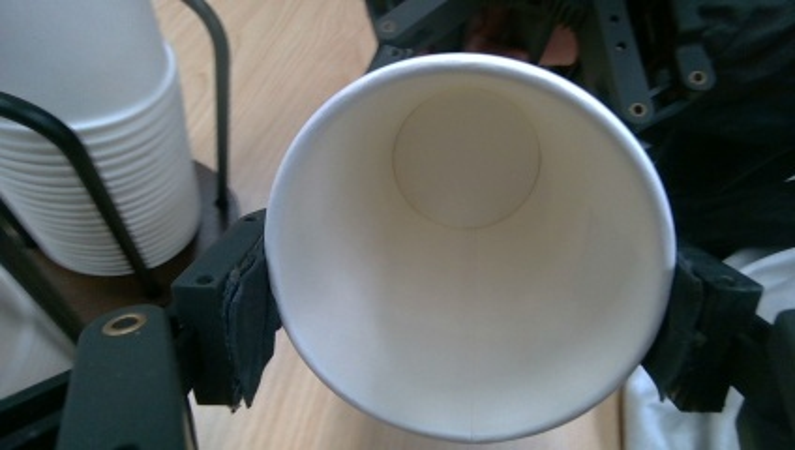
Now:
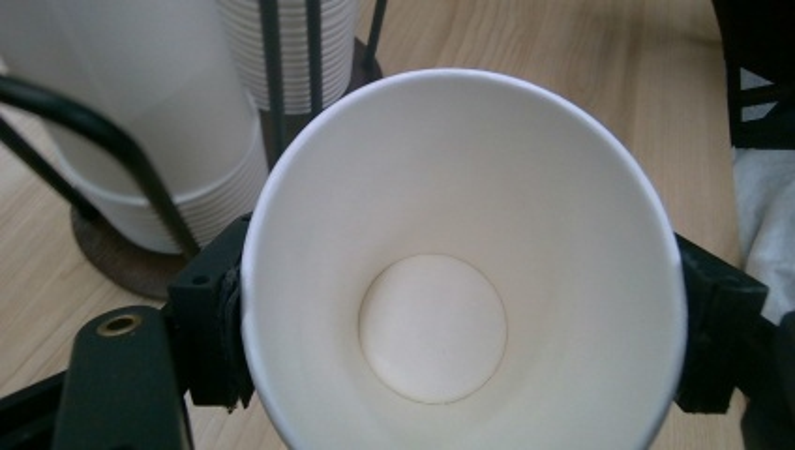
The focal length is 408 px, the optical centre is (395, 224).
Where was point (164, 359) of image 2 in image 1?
on the gripper
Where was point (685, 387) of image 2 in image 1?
on the gripper
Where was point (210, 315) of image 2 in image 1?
on the gripper
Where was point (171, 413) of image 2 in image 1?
on the gripper
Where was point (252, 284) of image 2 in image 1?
moved
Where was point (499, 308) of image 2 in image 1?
out of view
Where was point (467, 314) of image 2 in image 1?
out of view
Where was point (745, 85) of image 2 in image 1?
hidden
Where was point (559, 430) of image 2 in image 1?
out of view
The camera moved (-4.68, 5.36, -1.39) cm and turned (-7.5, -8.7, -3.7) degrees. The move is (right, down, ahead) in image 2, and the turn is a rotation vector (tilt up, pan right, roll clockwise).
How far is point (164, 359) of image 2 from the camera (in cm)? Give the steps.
Same point in image 1: it moves with the camera, so can't triangulate
Depth by eye ≈ 5.6 cm
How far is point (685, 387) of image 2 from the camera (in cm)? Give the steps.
Same point in image 1: it moves with the camera, so can't triangulate
Depth by eye ≈ 7.0 cm
